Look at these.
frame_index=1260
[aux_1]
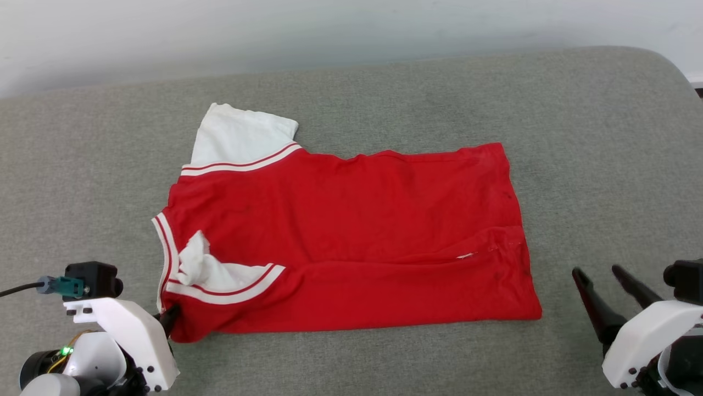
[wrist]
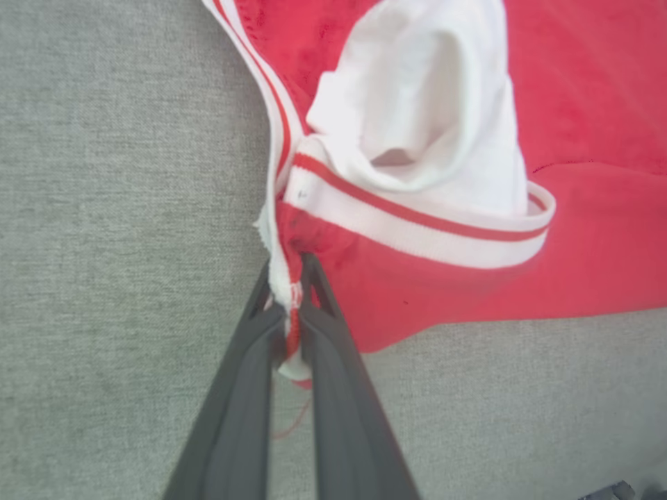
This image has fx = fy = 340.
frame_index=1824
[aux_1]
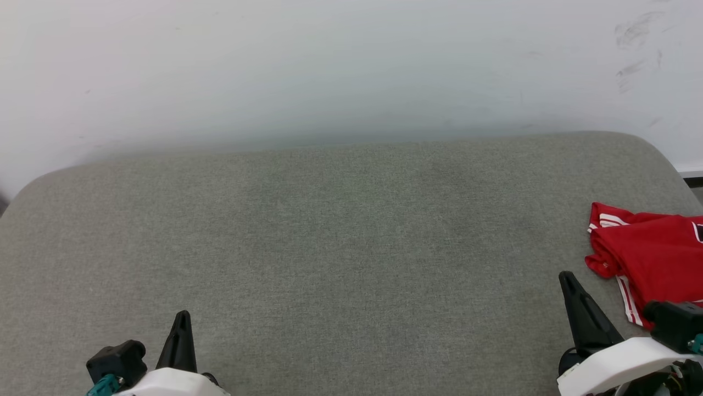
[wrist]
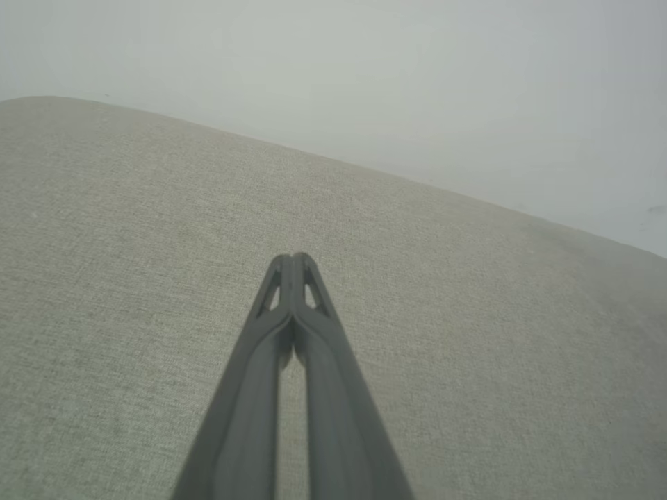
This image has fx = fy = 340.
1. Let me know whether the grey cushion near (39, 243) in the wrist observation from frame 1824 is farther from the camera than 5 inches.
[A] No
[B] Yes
B
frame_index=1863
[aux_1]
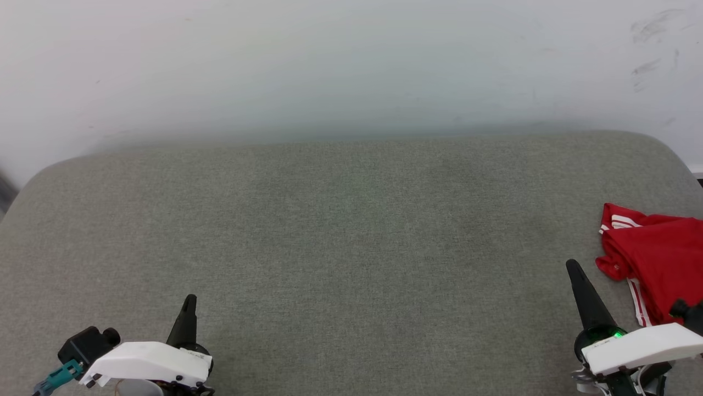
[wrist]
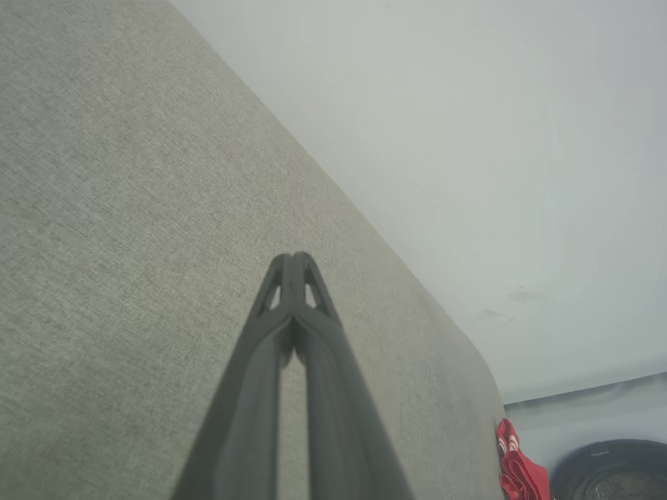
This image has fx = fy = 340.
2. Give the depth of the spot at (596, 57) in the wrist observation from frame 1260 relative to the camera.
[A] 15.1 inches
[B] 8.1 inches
B
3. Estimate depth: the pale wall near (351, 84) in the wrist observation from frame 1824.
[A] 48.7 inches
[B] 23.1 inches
B
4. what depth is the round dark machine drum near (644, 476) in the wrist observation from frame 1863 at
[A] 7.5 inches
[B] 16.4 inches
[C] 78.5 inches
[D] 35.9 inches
D
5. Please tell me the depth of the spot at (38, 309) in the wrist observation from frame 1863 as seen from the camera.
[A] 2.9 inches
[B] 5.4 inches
B
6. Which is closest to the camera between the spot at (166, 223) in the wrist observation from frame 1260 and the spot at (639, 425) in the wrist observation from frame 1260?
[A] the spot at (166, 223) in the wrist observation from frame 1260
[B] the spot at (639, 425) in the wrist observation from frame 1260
A
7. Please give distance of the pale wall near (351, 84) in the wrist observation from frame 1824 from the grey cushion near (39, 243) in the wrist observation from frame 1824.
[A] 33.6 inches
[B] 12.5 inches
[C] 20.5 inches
C
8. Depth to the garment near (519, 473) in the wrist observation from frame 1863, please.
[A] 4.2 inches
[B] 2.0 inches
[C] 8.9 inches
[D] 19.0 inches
D
